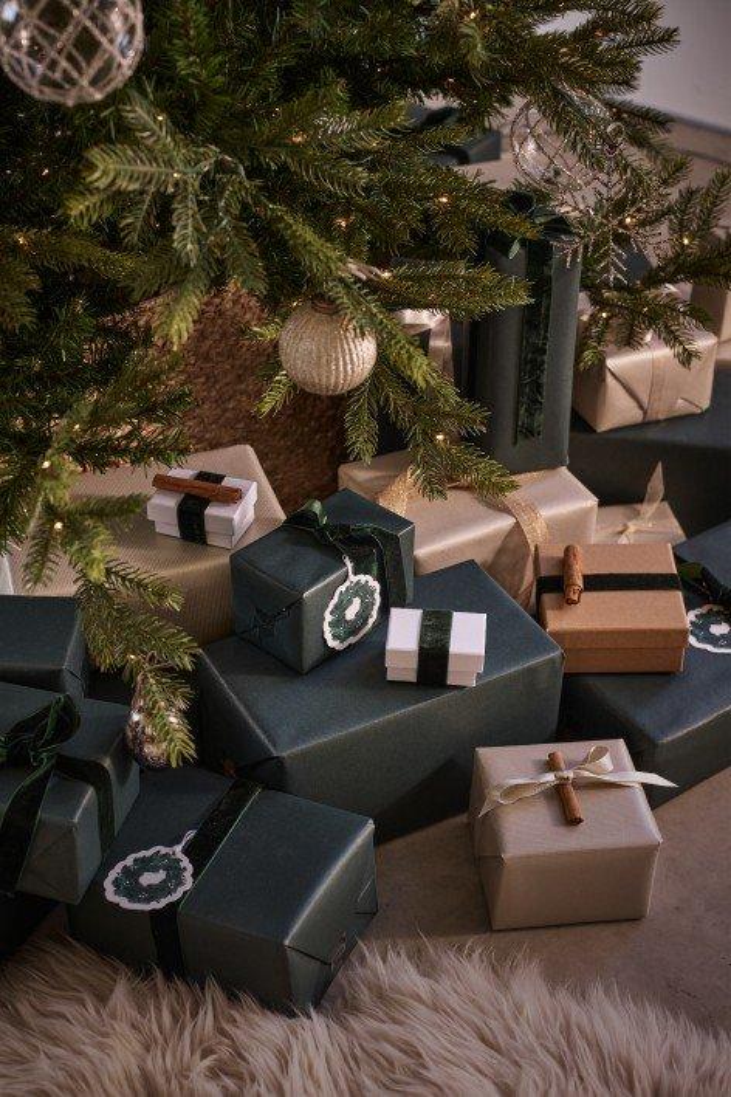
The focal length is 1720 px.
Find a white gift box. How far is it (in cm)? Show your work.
Location: (212, 512)
Edges: (147, 508), (253, 513)
Size in the image = sqrt((253 - 147)^2 + (513 - 508)^2) = 106 px
True size ≈ 9.5 cm
Depth = focal length * true size / size in the image = 1720 * 9.5 / 106 = 154.2 cm
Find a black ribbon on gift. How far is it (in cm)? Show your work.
Location: (533, 307)
Edges: (530, 196), (530, 437)
Size in the image = 437 - 196 = 241 px
True size ≈ 22.6 cm
Depth = focal length * true size / size in the image = 1720 * 22.6 / 241 = 161.3 cm
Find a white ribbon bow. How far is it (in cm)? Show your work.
Location: (578, 773)
Edges: (488, 792), (672, 781)
Size in the image = sqrt((672 - 488)^2 + (792 - 781)^2) = 184 px
True size ≈ 15.7 cm
Depth = focal length * true size / size in the image = 1720 * 15.7 / 184 = 146.8 cm
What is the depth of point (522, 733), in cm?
155.3
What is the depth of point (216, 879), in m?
1.361
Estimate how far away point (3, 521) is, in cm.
114.7
